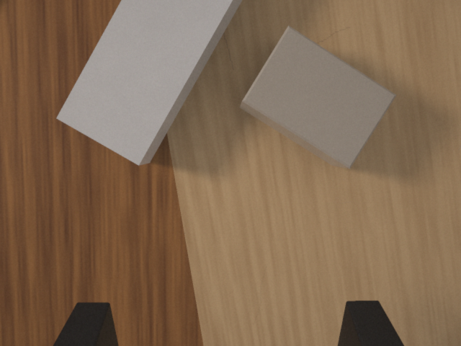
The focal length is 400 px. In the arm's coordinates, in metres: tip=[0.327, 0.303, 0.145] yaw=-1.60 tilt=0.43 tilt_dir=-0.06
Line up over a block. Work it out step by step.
Block: pixel (317, 99)
Where the gripper would land: (225, 244)
Gap right in the picture: about 0.043 m
Gap up in the picture: about 0.075 m
Picture right, in the arm's axes = (cos(yaw), sin(yaw)) = (cos(-1.60), sin(-1.60)) = (-0.029, -1.000)
Picture up, in the arm's axes = (-sin(yaw), cos(yaw)) = (1.000, -0.029)
Move = gap right * picture right + gap up * picture up = 0.043 * (-0.029, -1.000) + 0.075 * (1.000, -0.029) = (0.074, -0.045) m
New position = tip + move = (0.327, 0.303) + (0.074, -0.045) = (0.401, 0.258) m
Length of the move = sqrt(0.074^2 + (-0.045)^2) = 0.087 m
Lined up before moving (within 0.02 m)? 0.087 >= 0.02, so no
